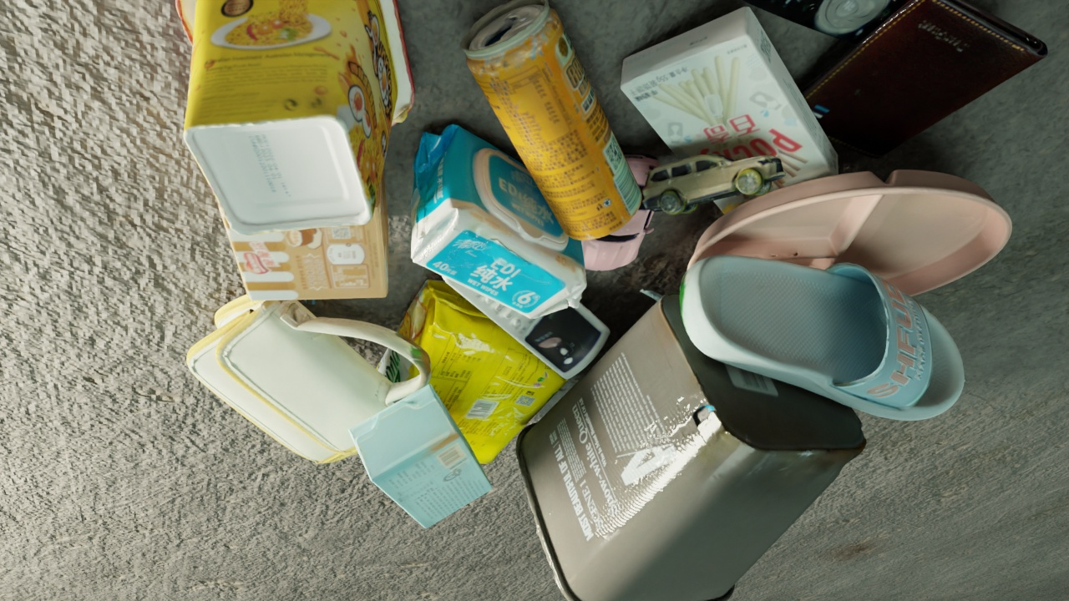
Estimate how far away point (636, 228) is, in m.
0.555
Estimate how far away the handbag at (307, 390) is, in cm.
62.6
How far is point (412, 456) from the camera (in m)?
0.634
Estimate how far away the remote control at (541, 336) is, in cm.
61.5
